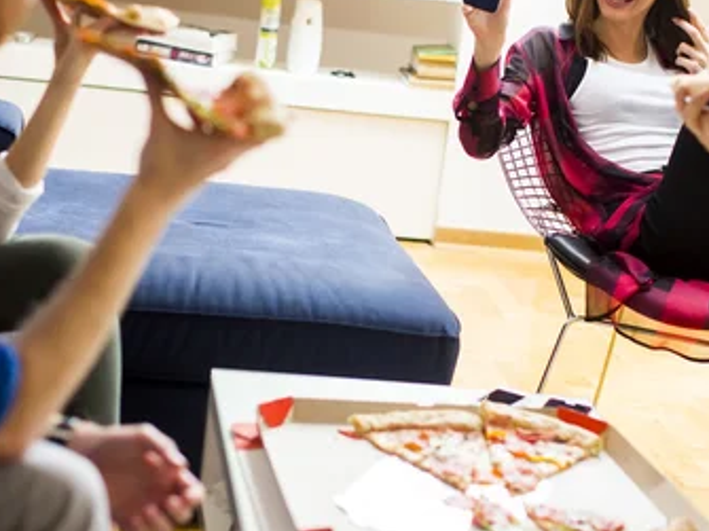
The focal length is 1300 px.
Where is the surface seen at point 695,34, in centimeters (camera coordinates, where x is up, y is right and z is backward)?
(48, 70, -267)

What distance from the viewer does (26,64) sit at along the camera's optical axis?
160 inches

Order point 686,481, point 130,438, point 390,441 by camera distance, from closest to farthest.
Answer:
point 130,438, point 390,441, point 686,481

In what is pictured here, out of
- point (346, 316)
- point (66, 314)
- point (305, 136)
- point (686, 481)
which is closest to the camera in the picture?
point (66, 314)

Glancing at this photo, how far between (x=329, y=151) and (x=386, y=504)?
2819 millimetres

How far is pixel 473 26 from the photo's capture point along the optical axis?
2378 millimetres

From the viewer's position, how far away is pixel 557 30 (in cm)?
277

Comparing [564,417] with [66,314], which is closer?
[66,314]

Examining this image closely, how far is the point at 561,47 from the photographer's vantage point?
8.98 feet

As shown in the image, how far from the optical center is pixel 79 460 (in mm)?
1106

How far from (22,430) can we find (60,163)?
3246mm

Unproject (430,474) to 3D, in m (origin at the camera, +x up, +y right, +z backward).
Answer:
(-0.25, 0.09, -1.60)

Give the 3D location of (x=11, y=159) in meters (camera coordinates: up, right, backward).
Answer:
(0.14, -0.44, -1.67)

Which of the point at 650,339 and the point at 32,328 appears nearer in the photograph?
the point at 32,328

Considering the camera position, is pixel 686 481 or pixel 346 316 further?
pixel 686 481

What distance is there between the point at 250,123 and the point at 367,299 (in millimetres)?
1002

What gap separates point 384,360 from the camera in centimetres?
213

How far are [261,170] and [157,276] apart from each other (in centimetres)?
219

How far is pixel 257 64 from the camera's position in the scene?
4327mm

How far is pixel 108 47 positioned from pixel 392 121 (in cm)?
289

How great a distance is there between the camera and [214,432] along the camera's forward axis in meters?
1.71

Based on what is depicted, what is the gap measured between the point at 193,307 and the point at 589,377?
1.43m

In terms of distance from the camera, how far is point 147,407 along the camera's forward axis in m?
2.09
